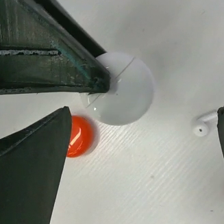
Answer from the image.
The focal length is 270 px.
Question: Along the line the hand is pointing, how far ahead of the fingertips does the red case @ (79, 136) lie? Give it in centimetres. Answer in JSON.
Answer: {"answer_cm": 6.5}

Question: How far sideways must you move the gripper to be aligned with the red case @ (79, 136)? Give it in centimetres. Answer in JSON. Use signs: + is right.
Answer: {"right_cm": -7.6}

